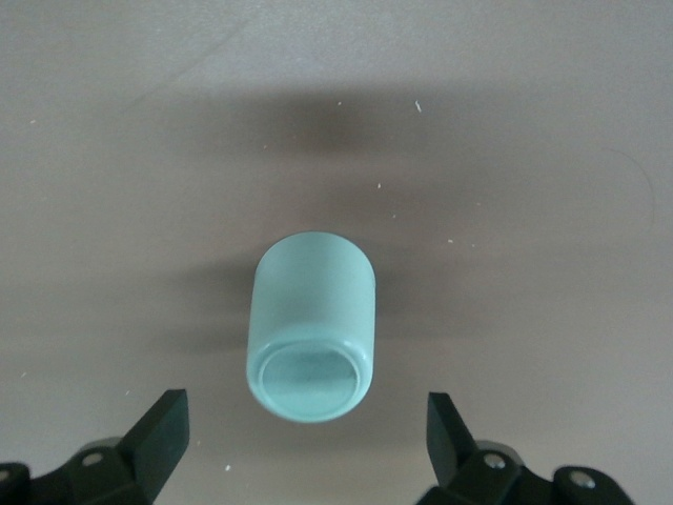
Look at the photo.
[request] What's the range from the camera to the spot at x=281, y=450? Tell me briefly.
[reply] From the lens, the spot at x=281, y=450 is about 31.2cm away.
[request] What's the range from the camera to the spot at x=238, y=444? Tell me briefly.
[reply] From the lens, the spot at x=238, y=444 is about 30.8cm away.
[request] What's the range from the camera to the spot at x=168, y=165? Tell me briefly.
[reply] From the lens, the spot at x=168, y=165 is about 21.7cm away.
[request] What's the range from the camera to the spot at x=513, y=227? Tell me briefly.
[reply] From the lens, the spot at x=513, y=227 is about 23.6cm away.
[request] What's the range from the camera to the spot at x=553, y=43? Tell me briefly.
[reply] From the lens, the spot at x=553, y=43 is about 19.5cm away.
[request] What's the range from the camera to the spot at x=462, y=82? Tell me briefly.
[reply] From the lens, the spot at x=462, y=82 is about 20.2cm away.
